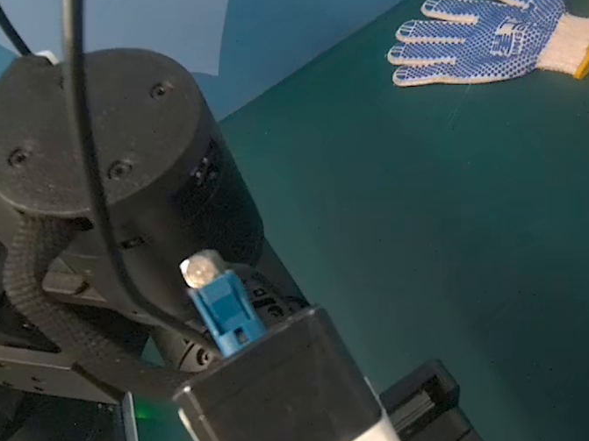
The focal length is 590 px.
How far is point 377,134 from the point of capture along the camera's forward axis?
584 millimetres

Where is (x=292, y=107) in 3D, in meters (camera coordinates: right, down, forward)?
(0.007, -0.112, 0.682)

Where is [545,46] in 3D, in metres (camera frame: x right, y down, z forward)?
(0.234, -0.154, 0.530)

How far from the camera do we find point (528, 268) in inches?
16.23

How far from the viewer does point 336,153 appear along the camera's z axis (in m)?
0.597

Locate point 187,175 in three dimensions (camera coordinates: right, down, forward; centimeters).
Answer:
(-3.0, -1.2, 20.4)

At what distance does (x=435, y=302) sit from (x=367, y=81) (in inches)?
11.08

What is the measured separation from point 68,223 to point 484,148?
1.241ft

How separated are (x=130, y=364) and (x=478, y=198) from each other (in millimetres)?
326

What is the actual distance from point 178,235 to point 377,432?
4.07 inches

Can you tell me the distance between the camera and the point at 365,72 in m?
0.656

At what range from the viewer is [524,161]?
1.548ft

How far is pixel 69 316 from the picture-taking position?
22.7 centimetres

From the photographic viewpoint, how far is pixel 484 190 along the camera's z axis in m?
0.477

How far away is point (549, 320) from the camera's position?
14.95 inches

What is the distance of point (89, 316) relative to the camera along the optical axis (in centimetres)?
23.2
